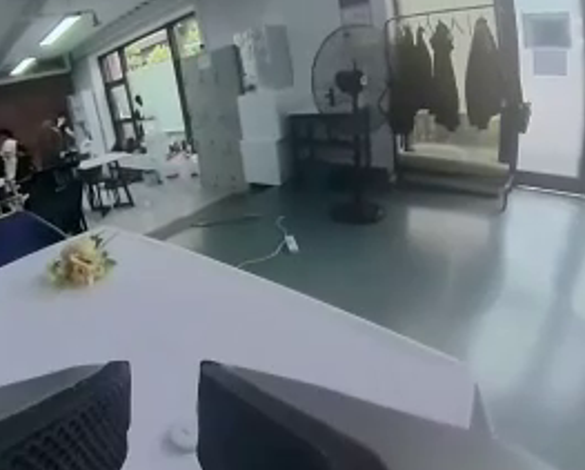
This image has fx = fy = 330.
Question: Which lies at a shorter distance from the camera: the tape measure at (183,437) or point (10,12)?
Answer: tape measure at (183,437)

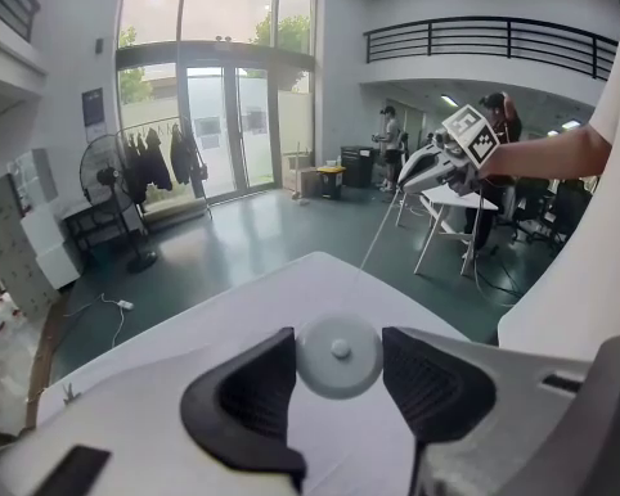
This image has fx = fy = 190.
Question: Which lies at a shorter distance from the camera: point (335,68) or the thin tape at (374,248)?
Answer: thin tape at (374,248)

